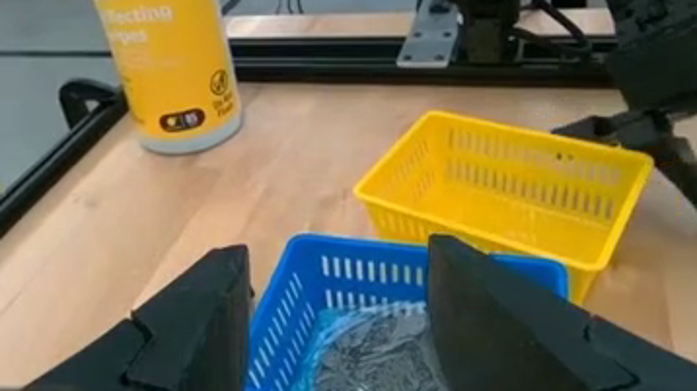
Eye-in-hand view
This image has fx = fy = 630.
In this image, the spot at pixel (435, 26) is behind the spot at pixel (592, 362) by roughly 61.2 cm.
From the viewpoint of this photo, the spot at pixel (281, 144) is 57.5 cm away.
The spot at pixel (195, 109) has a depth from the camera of 55.4 cm.
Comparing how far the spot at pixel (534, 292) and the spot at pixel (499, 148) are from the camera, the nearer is the spot at pixel (534, 292).
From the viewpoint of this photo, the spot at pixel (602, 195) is 42.4 cm away.
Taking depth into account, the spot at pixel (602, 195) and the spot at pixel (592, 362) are 38.1 cm apart.
